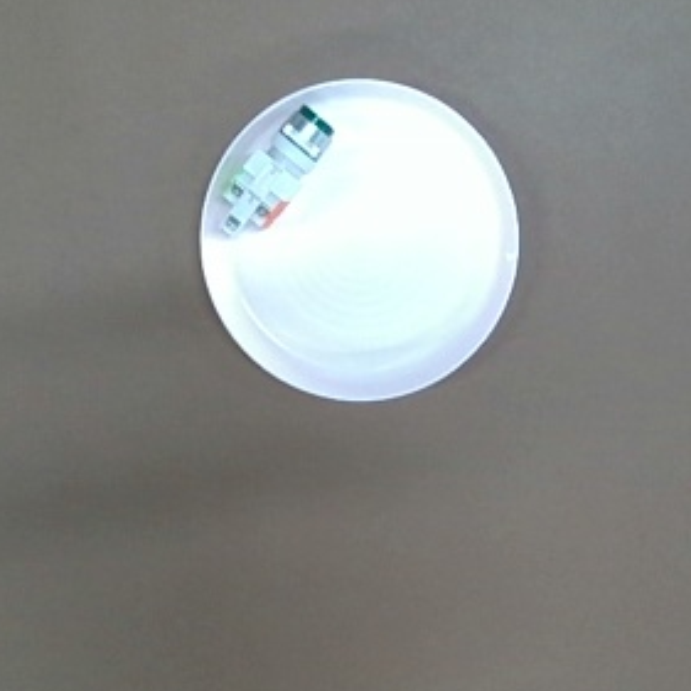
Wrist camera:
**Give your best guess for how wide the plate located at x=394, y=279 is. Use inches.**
7.3 in.

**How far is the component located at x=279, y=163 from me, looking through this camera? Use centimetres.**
52.6 cm.

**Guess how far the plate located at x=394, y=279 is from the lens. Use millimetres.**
569 mm.

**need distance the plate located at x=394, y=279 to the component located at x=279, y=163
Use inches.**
3.8 in.

